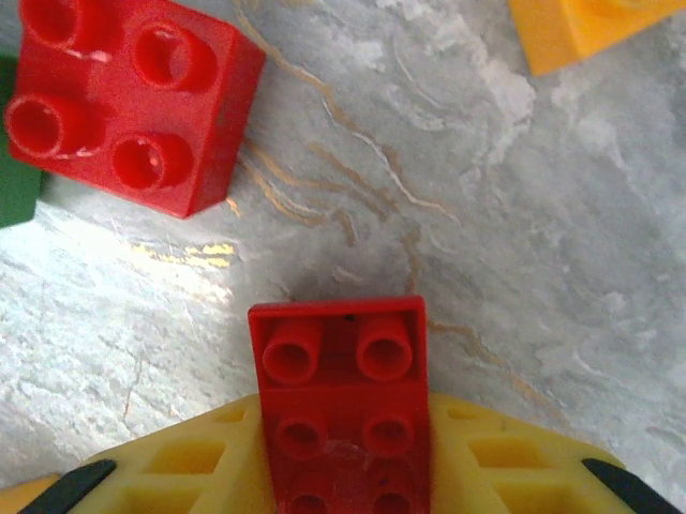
How far apart are the worktop seen at 504,215 and the long red brick seen at 343,376 in real space, point to point?
Options: 71 millimeters | 46 millimeters

46 millimeters

Depth to the worktop seen at 504,215, please.
Options: 54 millimeters | 87 millimeters

87 millimeters

Camera-to-pixel 387,452 range?
Options: 112 millimeters | 77 millimeters

77 millimeters

what depth is the square red brick seen at 129,102 at
Options: 17 millimeters | 9 millimeters | 34 millimeters | 65 millimeters

65 millimeters

How far off is the long red brick seen at 343,376 from whoever took this picture?
Options: 79 millimeters | 116 millimeters | 171 millimeters

79 millimeters

What's the distance from my viewpoint to pixel 666,433?
Options: 99 millimeters | 64 millimeters | 155 millimeters | 241 millimeters

99 millimeters

What's the range from the camera to pixel 270,42?
Options: 41 millimeters | 79 millimeters | 21 millimeters

79 millimeters

Camera distance of pixel 630,123?
Options: 52 millimeters | 80 millimeters

80 millimeters

